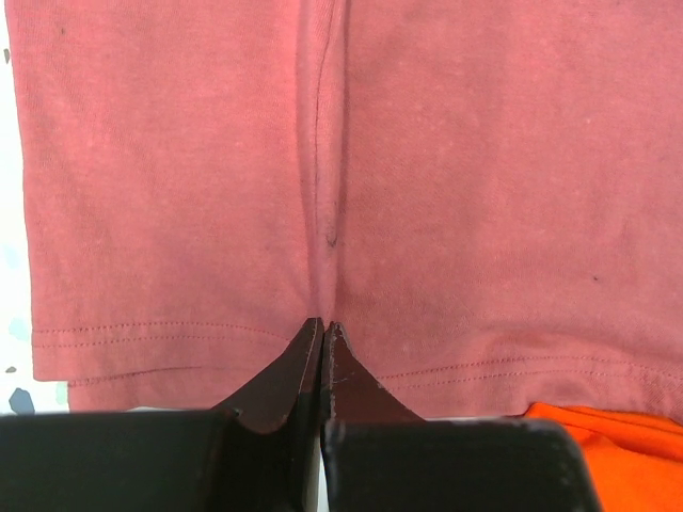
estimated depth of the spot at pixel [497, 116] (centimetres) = 16.2
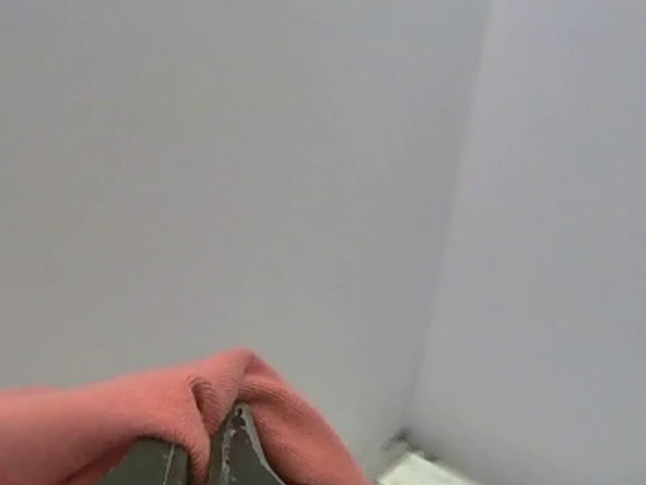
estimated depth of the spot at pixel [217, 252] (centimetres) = 57.9
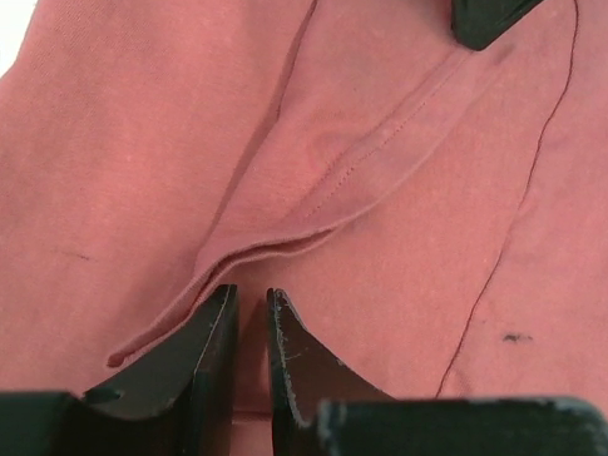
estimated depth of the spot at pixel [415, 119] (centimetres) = 17.8
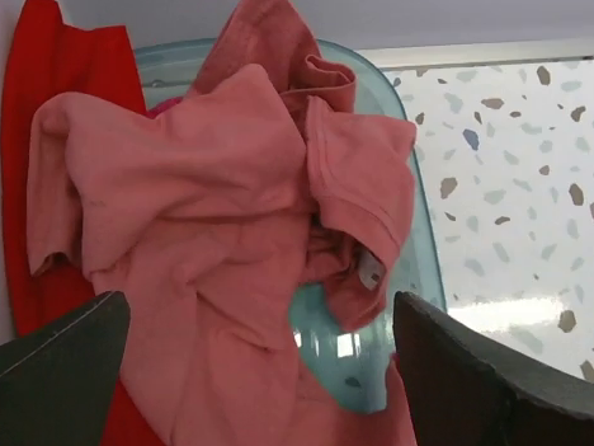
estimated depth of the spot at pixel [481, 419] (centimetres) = 8.5
